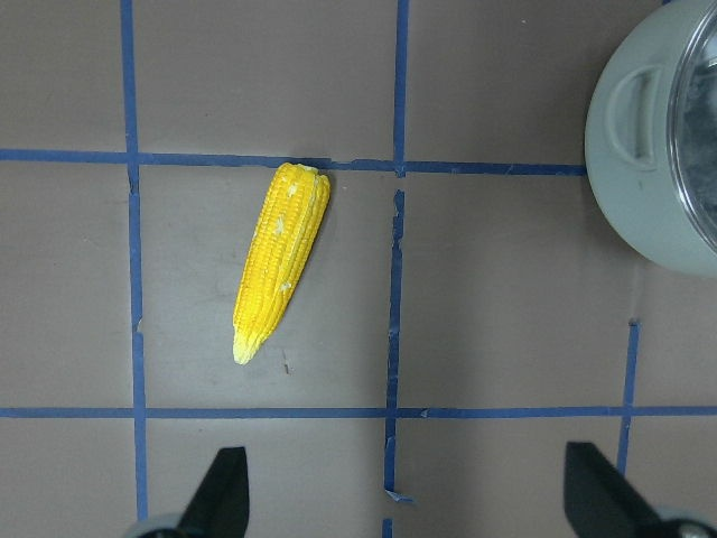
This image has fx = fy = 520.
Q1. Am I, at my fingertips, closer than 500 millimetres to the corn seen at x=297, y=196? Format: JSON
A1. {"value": true}

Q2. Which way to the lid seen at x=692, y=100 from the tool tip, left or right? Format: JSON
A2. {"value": "right"}

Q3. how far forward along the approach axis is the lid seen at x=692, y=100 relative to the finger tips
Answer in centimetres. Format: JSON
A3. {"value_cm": 21.8}

